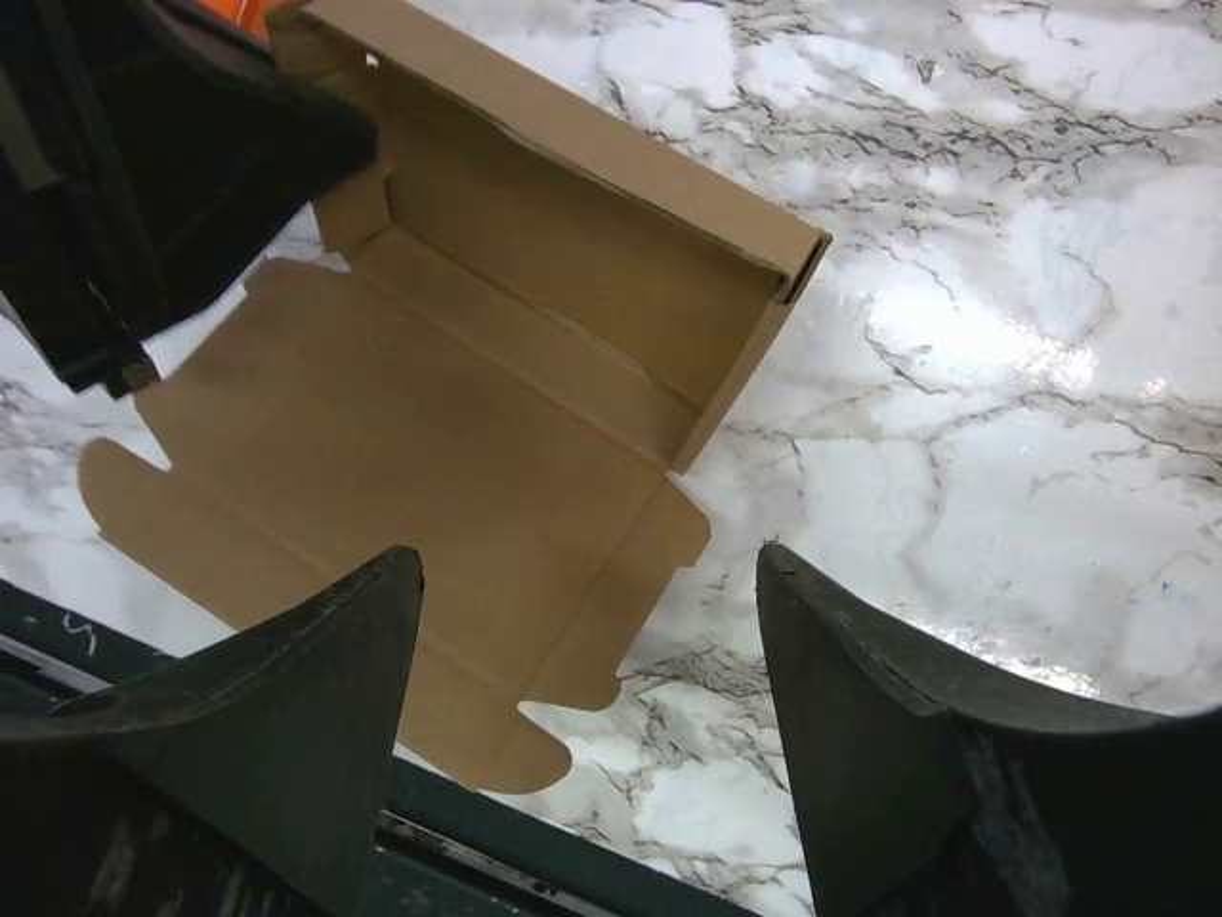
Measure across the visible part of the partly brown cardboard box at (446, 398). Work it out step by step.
True span ≈ 16.8 cm
Endpoints: (246, 288), (706, 541)
Span in the image = √((706 - 246)² + (541 - 288)²) = 525 px
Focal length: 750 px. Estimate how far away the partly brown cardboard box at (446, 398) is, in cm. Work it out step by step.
Depth = focal length · true span / span in the image = 750 · 16.8 / 525 = 24.0 cm
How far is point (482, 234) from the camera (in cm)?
23.2
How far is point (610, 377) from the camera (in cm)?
24.3
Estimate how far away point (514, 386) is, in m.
0.240
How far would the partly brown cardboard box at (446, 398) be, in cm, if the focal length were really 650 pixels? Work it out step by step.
Depth = focal length · true span / span in the image = 650 · 16.8 / 525 = 20.8 cm
